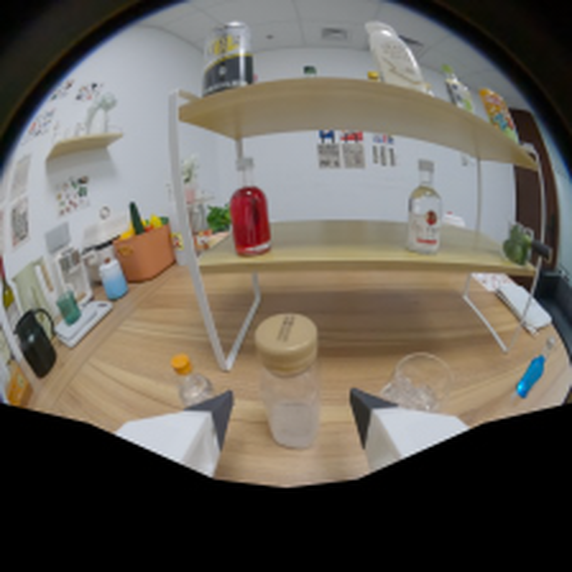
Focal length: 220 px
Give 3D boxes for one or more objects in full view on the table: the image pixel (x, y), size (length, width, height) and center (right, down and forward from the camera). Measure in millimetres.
clear jar with tan lid: [284, 343]; [40, 37, 144]; [6, 95, 162] mm

